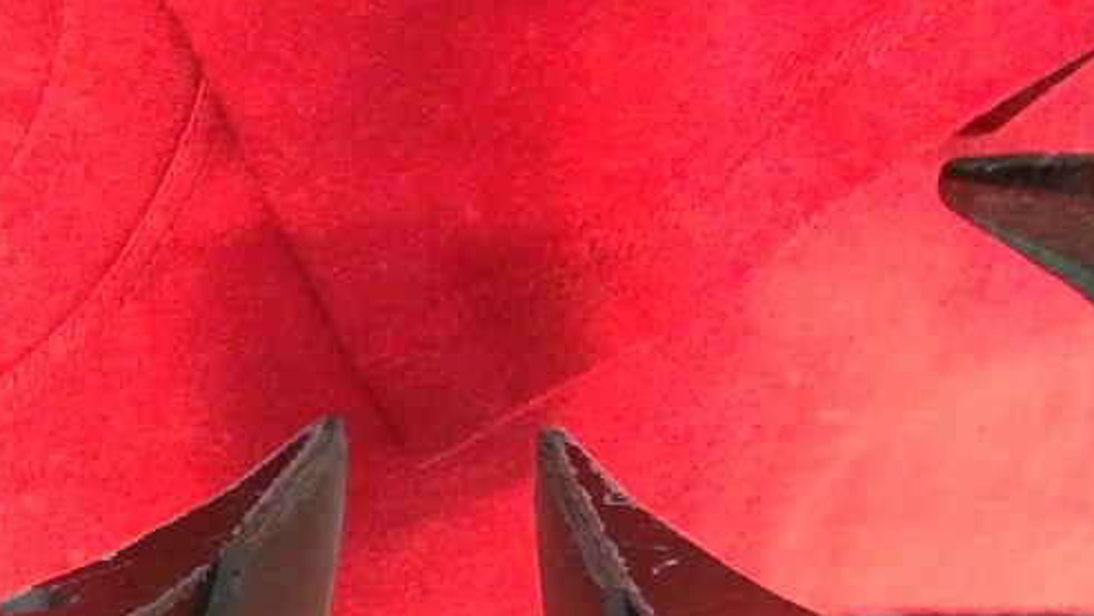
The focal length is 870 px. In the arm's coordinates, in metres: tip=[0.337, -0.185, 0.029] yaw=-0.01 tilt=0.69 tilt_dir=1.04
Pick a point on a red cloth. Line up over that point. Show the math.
Red cloth: at (196, 130)
Going straight down, the gripper lands at: (421, 426)
Error right in the image ~ -0.035 m
Error up in the image ~ 0.053 m
Image right, in the arm's axes = (cos(yaw), sin(yaw)) = (cos(-0.01), sin(-0.01)) = (1.000, -0.010)
Image up, in the arm's axes = (-sin(yaw), cos(yaw)) = (0.010, 1.000)
Move = error right * image right + error up * image up = -0.035 * (1.000, -0.010) + 0.053 * (0.010, 1.000) = (-0.034, 0.053) m
New position = tip + move = (0.337, -0.185) + (-0.034, 0.053) = (0.303, -0.132) m
Distance to move = sqrt((-0.034)**2 + 0.053**2) = 0.063 m
Already lined up (within 0.02 m)? 0.063 >= 0.02, so no
